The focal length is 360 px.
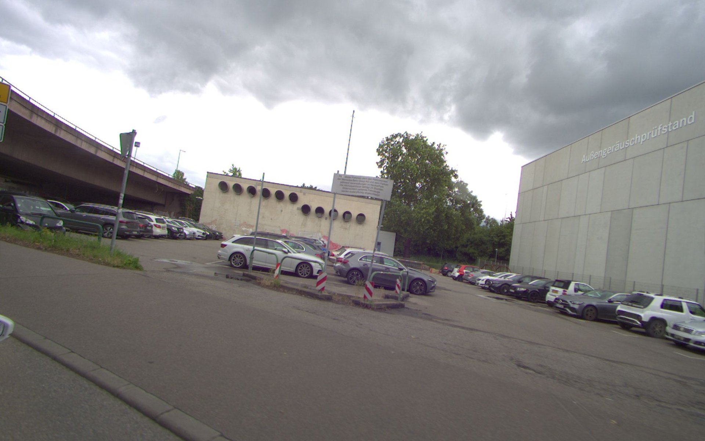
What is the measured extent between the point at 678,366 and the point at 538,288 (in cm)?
1216

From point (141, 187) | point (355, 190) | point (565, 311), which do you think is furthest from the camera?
point (141, 187)

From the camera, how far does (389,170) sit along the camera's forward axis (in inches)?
2010

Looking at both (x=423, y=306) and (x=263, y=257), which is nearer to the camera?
(x=423, y=306)

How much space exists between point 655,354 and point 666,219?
23139 mm

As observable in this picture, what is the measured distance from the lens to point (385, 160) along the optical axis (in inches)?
2083

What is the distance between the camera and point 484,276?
30236mm

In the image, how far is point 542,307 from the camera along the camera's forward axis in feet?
60.5

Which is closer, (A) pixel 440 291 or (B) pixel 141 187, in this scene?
(A) pixel 440 291

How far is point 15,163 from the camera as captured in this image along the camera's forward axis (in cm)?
3511

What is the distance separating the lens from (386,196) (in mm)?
10316

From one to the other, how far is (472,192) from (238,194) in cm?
3273

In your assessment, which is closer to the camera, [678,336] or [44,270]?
[44,270]

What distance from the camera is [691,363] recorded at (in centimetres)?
994

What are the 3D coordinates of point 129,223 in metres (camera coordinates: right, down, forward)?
(-12.41, -0.39, 20.05)

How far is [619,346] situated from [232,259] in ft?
45.6

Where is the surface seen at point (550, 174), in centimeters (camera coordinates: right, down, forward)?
(2429, -664, 4469)

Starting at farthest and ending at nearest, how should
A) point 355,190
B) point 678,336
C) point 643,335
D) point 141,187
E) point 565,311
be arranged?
point 141,187
point 565,311
point 643,335
point 678,336
point 355,190

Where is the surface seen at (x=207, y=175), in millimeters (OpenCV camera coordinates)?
(-15744, -5657, 38966)

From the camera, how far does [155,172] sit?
4698cm

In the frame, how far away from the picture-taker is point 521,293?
21.3 metres

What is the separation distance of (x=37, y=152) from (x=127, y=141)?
34.5 meters

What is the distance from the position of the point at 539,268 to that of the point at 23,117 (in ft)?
169
